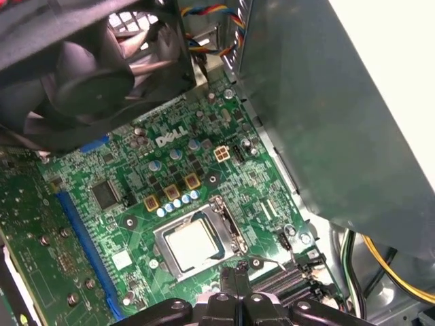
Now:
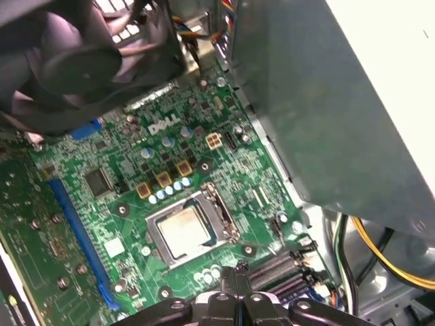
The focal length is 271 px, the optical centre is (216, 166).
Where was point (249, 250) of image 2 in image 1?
[257, 263]
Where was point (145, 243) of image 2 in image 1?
[153, 256]
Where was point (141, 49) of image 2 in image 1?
[152, 67]
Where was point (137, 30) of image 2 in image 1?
[147, 46]
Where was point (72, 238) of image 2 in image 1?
[80, 251]
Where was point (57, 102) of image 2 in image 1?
[68, 121]
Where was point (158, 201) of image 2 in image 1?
[166, 214]
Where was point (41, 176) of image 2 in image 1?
[49, 189]
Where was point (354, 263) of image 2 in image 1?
[362, 276]
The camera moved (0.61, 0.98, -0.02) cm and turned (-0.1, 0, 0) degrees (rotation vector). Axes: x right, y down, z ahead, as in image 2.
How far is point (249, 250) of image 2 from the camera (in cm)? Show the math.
In image 1: (257, 263)
Lens distortion: small
With the camera's turn undone = (257, 263) rotated by (0.1, 0, 0) degrees = (257, 262)
Shift in y = 262 − 250 = 12 px
Pixels from centre = 262 − 166 = 96 px
Depth = (focal length × move down − pixels from centre × move ahead) / shift = (271 × 0.98 − 96 × (-0.02)) / 12 = (265.58 − (-1.92)) / 12 = 267.5 / 12 = 22.3 cm
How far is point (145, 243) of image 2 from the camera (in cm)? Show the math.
In image 1: (153, 256)
Lens distortion: small
With the camera's turn undone = (153, 256) rotated by (0.1, 0, 0) degrees = (153, 255)
Shift in y = 255 − 243 = 12 px
Pixels from centre = 255 − 166 = 89 px
Depth = (focal length × move down − pixels from centre × move ahead) / shift = (271 × 0.98 − 89 × (-0.02)) / 12 = (265.58 − (-1.78)) / 12 = 267.36 / 12 = 22.3 cm
